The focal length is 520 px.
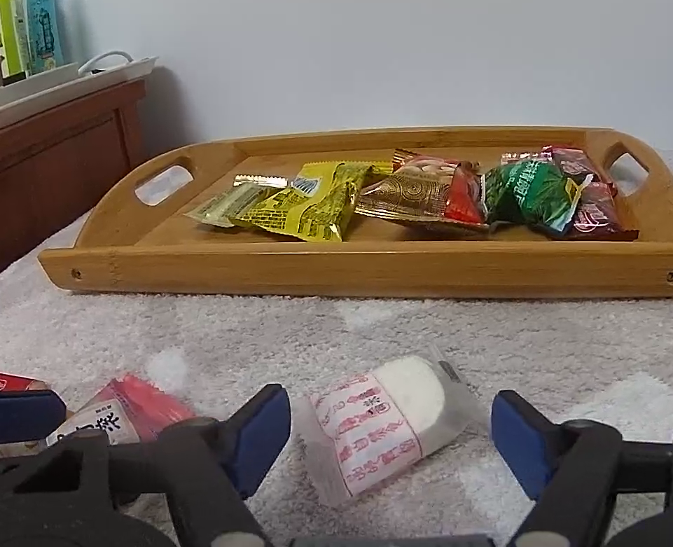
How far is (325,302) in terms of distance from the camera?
0.25 meters

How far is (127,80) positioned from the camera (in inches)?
24.03

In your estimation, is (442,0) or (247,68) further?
(247,68)

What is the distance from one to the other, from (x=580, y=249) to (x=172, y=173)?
33.9 cm

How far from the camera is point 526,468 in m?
0.10

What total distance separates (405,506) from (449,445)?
2.8 centimetres

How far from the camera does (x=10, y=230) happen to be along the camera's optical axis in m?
0.45

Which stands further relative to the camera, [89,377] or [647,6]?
[647,6]

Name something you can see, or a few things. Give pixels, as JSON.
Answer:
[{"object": "clear printed wrapper", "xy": [384, 427]}]

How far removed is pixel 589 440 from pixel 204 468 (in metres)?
0.07

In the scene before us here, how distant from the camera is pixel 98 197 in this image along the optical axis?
0.58 metres

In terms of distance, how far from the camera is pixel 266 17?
605 mm

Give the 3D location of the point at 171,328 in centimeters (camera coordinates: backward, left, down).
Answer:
(-24.8, 8.2, 2.7)

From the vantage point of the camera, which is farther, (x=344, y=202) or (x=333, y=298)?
(x=344, y=202)

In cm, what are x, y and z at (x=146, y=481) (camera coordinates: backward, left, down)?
(-7.9, 3.3, 3.5)

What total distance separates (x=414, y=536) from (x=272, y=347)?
0.11 metres

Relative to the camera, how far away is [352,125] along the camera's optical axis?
0.64 m

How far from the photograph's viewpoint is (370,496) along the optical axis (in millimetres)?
152
